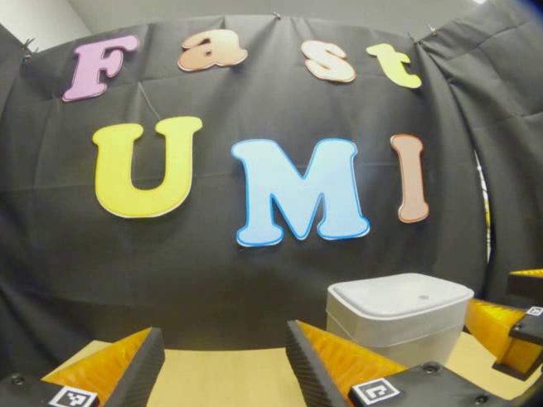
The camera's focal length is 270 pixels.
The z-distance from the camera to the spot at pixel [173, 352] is 66.3 cm.
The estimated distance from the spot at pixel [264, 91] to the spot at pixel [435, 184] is 77.6 cm.
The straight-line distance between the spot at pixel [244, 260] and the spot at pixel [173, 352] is 40.9 cm.
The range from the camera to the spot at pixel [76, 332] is 61.3 cm.
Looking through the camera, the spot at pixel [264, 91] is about 83.3 cm away.
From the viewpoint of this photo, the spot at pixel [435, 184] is 93.8 cm away.
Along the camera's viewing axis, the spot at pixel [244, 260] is 75.2 cm out.
